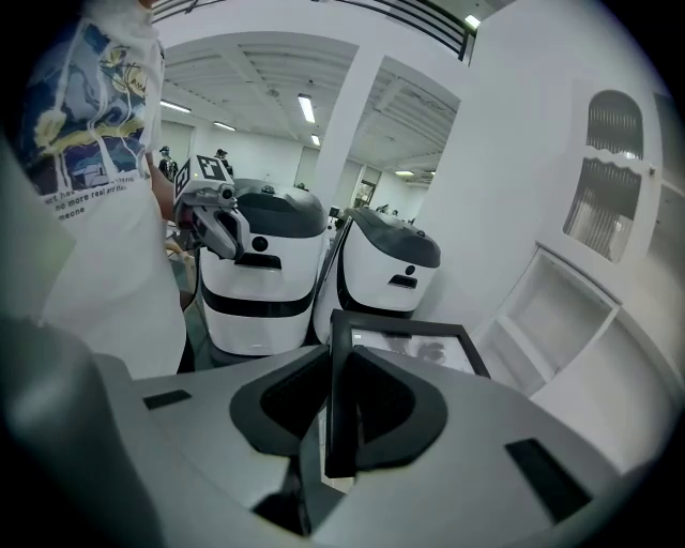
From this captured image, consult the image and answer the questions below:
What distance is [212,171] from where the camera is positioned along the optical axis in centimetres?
19.9

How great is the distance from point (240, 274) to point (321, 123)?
418.9 cm

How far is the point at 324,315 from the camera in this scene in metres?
0.960

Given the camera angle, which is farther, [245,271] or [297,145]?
[297,145]

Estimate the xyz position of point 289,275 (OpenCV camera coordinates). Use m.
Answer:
(-0.206, 0.013, 0.602)

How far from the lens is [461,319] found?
0.715 m

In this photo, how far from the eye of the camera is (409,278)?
0.747 meters

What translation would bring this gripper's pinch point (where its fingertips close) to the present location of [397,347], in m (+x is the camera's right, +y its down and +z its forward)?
(0.053, 0.010, 0.019)

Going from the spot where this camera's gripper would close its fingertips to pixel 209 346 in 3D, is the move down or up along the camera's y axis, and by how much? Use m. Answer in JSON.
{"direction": "down", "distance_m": 0.378}

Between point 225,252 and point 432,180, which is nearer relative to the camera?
point 225,252

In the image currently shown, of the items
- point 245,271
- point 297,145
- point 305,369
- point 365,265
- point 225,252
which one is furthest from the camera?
point 297,145

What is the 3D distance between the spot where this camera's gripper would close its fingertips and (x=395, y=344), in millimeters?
56

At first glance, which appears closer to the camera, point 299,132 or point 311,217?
point 311,217

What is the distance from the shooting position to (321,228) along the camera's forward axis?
0.595 metres

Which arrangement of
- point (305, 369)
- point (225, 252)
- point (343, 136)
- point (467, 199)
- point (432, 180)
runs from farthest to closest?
point (432, 180)
point (343, 136)
point (467, 199)
point (225, 252)
point (305, 369)

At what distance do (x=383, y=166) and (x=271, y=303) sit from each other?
5.851m

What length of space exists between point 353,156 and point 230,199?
19.696 ft

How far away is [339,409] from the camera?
0.300 feet

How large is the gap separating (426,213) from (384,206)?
4.682 metres

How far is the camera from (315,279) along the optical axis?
0.750 metres

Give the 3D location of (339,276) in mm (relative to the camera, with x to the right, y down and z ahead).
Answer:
(-18, 23, 849)

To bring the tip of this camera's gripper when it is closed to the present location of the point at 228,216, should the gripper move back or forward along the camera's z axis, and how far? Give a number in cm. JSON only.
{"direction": "forward", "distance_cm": 12.8}

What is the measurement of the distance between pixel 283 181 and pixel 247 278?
18.667 feet

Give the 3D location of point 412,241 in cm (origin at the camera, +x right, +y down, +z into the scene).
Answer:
(30.5, -13.6, 67.2)

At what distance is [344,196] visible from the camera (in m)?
5.579

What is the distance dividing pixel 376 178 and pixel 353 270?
19.120 feet

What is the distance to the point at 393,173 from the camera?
505.4 centimetres
